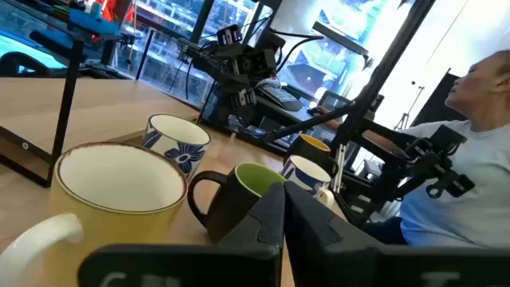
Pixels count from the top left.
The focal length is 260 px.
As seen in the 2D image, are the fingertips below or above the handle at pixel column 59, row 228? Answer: The fingertips appear above the handle at pixel column 59, row 228 in the 2D image.
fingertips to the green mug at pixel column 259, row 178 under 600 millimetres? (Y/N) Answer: Y.
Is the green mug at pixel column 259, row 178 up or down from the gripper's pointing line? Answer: For pointing at the green mug at pixel column 259, row 178, the required vertical shift in gripper coordinates is down.
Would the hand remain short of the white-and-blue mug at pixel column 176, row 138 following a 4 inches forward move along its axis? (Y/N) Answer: Y.
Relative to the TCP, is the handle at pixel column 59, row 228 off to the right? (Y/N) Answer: N.
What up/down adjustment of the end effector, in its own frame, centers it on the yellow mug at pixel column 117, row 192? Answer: For the arm to point straight at the yellow mug at pixel column 117, row 192, its up/down shift in the gripper's frame is 4.7 centimetres down.
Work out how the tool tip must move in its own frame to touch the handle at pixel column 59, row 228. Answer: The fingertips will meet the handle at pixel column 59, row 228 after a gripper-frame move of 12.9 centimetres to the left, 4.3 centimetres down and 3.0 centimetres forward.
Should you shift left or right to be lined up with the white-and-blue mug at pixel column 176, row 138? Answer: That's left.
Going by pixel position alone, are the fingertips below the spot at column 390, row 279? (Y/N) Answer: N.
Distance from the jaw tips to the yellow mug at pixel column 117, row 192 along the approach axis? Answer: 7.9 centimetres ahead.
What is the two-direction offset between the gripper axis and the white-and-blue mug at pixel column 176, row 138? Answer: Move 11.8 centimetres to the left and 5.2 centimetres down.
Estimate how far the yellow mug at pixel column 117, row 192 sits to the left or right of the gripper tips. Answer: Around 11.9 centimetres to the left.
